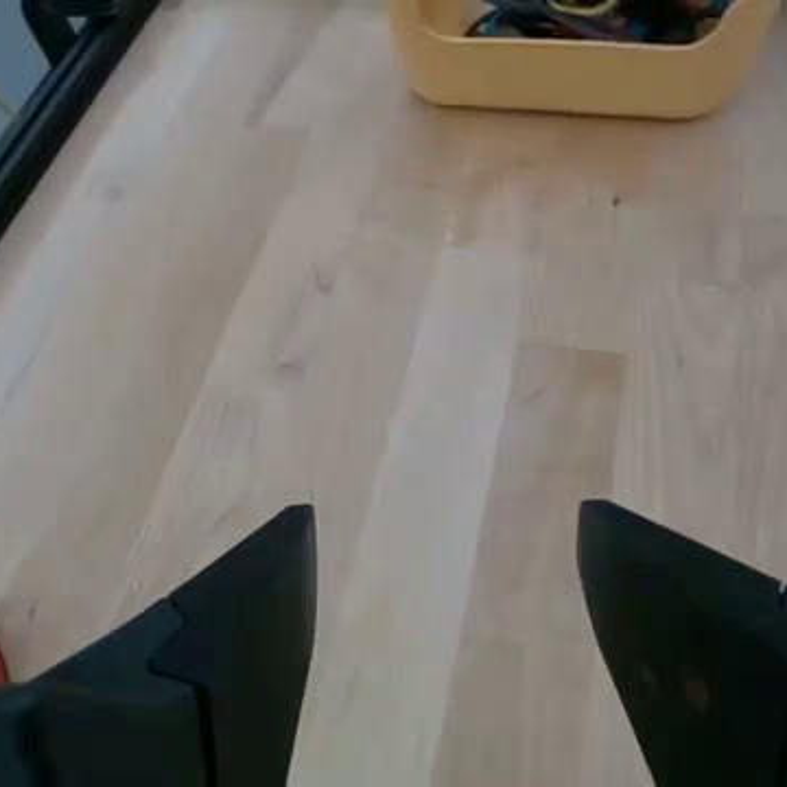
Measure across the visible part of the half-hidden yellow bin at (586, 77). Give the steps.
True size ≈ 17.8 cm
Opposite edges: (401, 59), (757, 59)
Size in pixels = 757 − 401 = 356 px
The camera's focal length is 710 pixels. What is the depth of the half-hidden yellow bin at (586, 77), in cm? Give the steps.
Depth = focal length × true size ÷ size in pixels = 710 × 17.8 ÷ 356 = 35.5 cm
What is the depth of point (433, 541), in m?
0.278
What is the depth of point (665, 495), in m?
0.275
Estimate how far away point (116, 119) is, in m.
0.444
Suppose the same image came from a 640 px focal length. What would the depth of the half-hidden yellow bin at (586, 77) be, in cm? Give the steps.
Depth = focal length × true size ÷ size in pixels = 640 × 17.8 ÷ 356 = 32.0 cm
